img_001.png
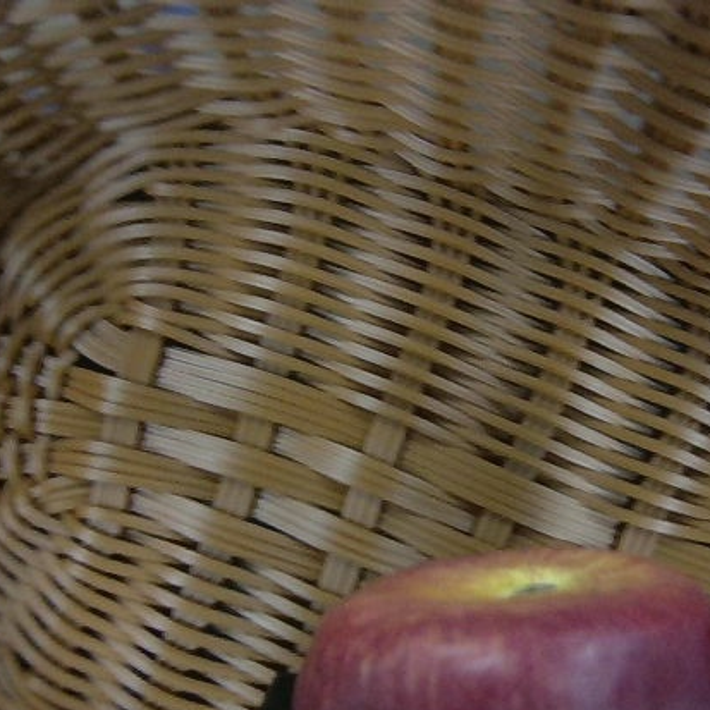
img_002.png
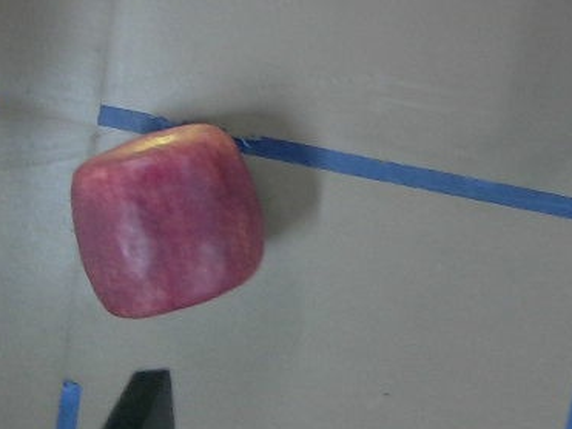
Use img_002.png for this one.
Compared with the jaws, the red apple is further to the left in the image.
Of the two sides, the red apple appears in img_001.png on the right.
